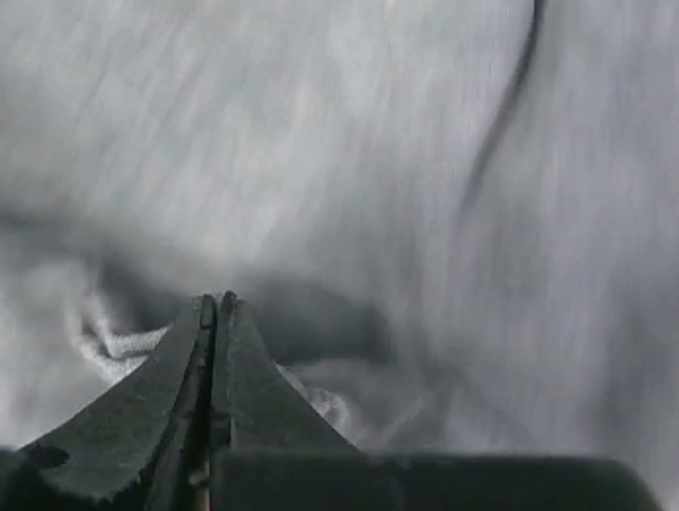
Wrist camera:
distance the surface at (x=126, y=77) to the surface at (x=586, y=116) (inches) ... 3.4
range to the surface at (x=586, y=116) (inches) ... 5.2
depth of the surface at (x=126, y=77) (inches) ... 5.9
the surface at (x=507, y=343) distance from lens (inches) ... 5.7
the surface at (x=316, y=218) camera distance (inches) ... 5.8
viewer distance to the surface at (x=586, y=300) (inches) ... 5.6
